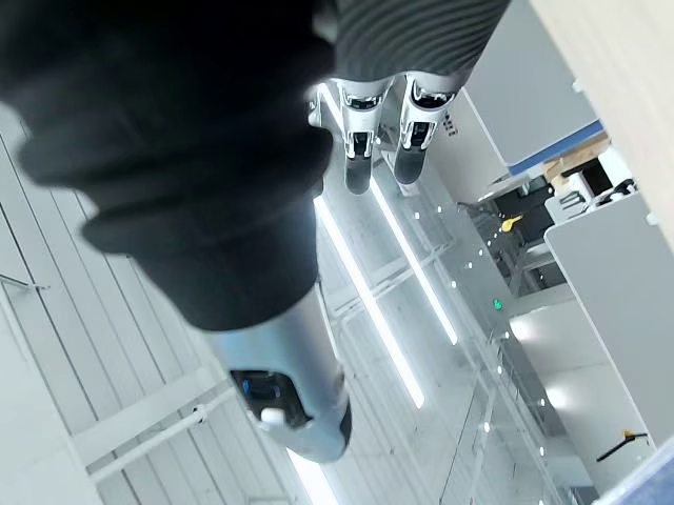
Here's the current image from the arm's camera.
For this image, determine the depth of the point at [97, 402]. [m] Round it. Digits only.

1.89

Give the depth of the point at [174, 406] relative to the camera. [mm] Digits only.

2129

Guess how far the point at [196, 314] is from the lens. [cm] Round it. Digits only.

7

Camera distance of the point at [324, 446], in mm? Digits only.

115

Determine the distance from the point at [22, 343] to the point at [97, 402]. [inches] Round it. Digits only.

24

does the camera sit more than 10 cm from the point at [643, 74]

yes

